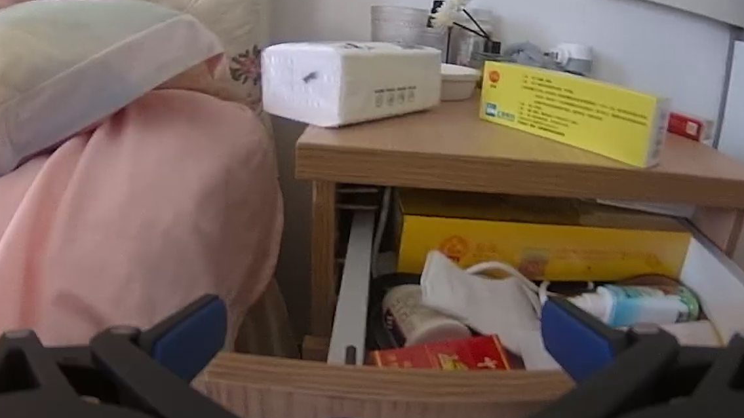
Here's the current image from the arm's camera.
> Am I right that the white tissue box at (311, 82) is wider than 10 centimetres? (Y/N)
N
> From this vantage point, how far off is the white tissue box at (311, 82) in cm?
34.3 centimetres
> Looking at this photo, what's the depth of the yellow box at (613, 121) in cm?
32.2 centimetres
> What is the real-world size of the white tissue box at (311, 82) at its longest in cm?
15.3 centimetres
